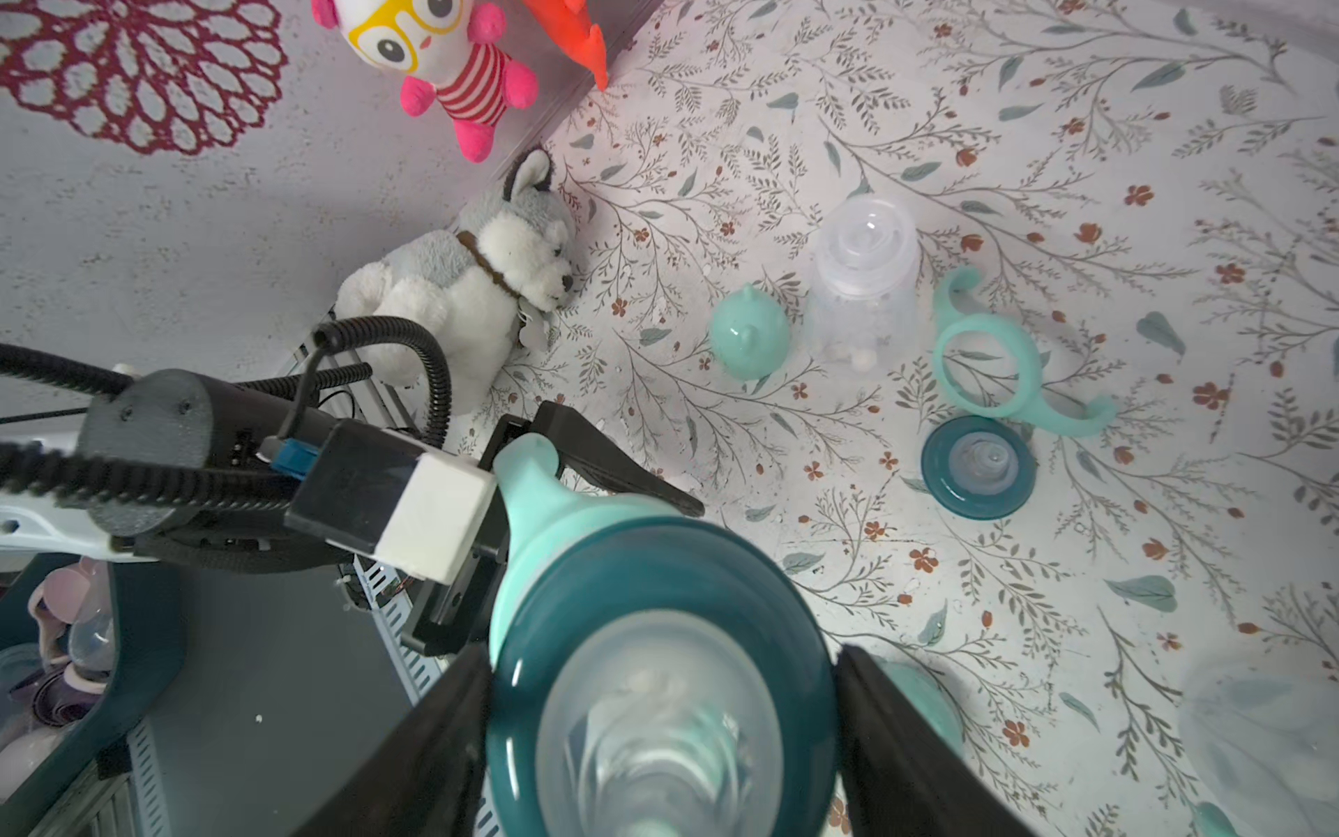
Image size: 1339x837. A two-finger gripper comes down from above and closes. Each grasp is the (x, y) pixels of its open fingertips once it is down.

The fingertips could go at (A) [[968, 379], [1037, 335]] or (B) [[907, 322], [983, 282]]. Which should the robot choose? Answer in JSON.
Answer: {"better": "A", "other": "off_balance"}

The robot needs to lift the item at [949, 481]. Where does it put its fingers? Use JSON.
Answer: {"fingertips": [[968, 395], [1050, 342]]}

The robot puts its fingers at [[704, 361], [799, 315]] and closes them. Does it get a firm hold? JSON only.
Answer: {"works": false, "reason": "blocked"}

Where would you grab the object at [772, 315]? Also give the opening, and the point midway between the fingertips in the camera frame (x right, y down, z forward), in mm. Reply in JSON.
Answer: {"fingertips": [[739, 390], [763, 287]], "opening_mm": 87, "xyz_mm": [73, -57, 391]}

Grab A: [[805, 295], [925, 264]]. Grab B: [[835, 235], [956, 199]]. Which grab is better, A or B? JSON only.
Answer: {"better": "A", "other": "finger_hits_object"}

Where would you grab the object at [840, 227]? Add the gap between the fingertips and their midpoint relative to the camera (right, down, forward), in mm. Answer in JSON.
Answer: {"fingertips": [[795, 275], [937, 277]], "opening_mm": 78, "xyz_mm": [118, -74, 278]}

